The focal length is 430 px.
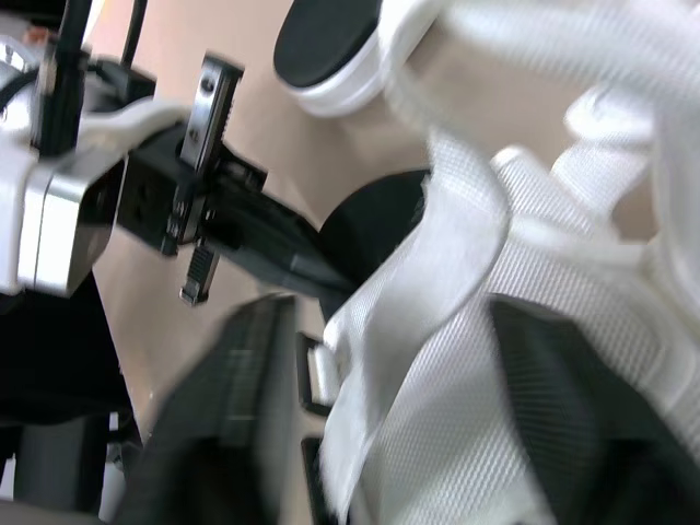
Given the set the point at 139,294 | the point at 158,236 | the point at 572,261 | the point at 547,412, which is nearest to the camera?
the point at 547,412

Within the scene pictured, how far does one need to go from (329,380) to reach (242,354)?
3.06 inches

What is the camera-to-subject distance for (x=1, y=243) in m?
0.12

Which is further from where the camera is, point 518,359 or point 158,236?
point 158,236

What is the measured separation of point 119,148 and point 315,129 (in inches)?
4.41

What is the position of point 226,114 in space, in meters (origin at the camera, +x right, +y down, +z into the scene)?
(-0.047, -0.058, 0.163)

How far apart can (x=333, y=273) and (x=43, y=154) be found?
0.335 feet

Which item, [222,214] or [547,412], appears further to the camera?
[222,214]

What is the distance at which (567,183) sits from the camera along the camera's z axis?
11.9 cm

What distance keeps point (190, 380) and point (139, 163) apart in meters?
0.12

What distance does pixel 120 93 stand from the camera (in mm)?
181

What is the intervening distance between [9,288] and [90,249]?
2.5 centimetres

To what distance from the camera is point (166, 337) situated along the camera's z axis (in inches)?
10.98

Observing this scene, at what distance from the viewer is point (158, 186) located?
16.3 cm

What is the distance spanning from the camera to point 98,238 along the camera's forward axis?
149 mm

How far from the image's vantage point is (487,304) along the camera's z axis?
0.10 metres

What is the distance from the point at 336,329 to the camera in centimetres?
15.7

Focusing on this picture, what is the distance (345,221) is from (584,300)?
4.37 inches

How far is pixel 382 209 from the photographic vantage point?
0.599ft

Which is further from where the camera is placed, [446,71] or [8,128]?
[446,71]

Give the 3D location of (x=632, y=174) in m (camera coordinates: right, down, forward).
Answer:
(0.075, -0.024, 0.112)

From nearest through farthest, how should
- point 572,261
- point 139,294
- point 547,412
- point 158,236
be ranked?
point 547,412 < point 572,261 < point 158,236 < point 139,294

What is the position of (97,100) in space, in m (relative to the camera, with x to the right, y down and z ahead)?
(-0.108, -0.071, 0.181)
